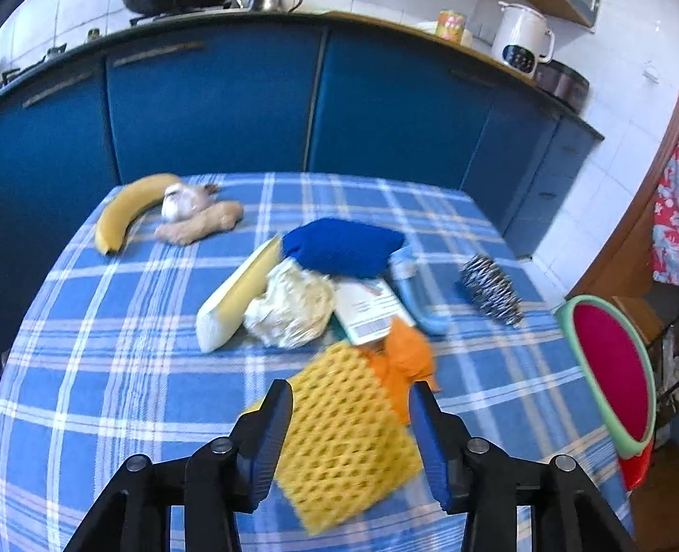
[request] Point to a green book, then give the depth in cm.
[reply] green book not visible
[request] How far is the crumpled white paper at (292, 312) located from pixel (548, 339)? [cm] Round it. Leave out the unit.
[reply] 25
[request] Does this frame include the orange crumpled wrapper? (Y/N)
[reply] Y
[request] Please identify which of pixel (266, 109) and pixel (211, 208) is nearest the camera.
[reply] pixel (211, 208)
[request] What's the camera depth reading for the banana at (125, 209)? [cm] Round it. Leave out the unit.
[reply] 27
